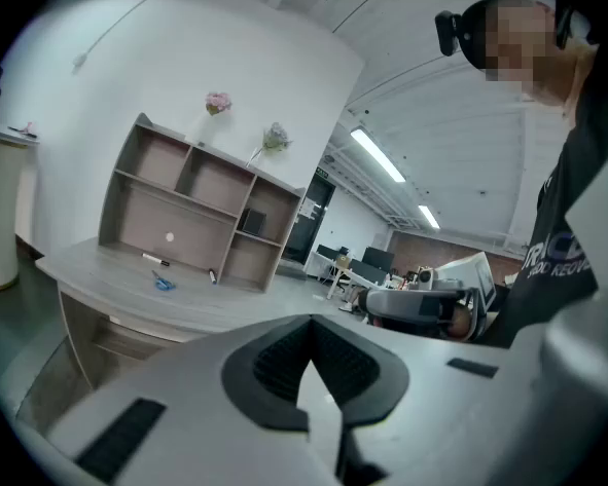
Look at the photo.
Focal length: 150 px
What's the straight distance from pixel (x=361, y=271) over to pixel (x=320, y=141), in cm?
221.9

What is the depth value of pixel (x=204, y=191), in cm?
65.8

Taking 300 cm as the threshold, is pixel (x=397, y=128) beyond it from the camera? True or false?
False

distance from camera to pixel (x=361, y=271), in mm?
2560

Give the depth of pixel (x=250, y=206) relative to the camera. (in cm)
76.6

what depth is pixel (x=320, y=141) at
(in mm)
885

